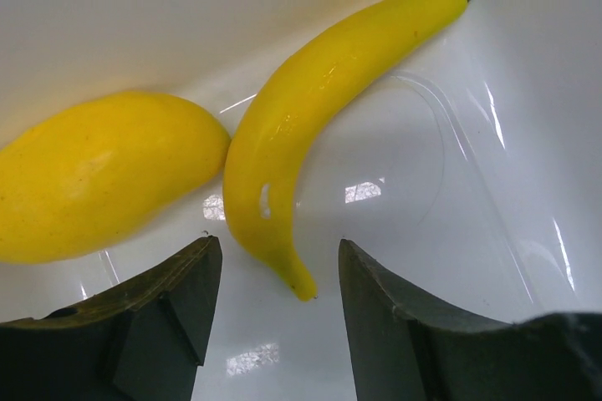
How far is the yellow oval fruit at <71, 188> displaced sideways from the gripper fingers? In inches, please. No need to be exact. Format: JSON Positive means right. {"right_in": -3}
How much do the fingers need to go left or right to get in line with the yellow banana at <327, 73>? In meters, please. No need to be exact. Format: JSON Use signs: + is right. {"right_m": 0.02}
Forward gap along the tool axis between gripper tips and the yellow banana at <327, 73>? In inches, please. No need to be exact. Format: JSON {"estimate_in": 2}
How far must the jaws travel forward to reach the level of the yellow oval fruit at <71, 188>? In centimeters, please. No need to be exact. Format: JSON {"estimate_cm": 1}
